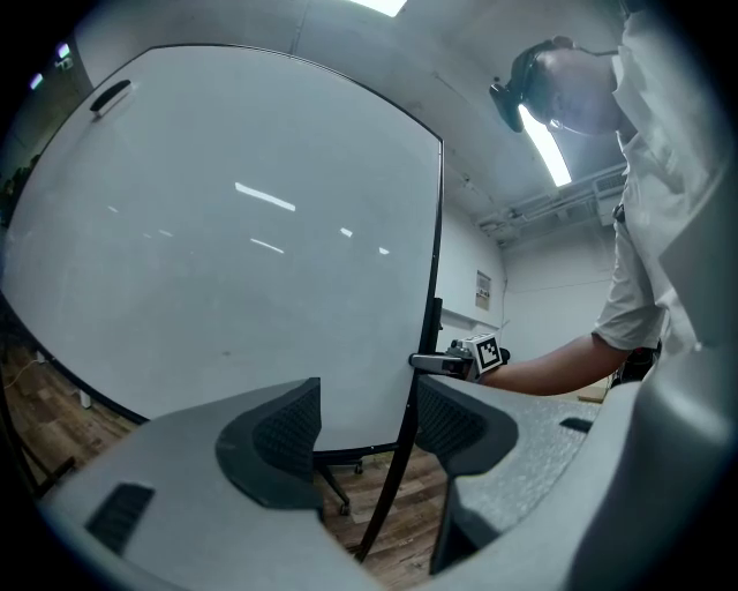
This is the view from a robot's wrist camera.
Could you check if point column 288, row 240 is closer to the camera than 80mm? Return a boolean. false
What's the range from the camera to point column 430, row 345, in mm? I'd estimate 354mm.
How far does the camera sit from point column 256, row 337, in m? It's roughly 0.168m from the lens.
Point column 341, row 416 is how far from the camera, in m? Looks like 0.263m.
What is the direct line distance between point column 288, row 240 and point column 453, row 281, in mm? My estimate is 2403mm.
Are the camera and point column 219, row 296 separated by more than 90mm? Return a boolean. true
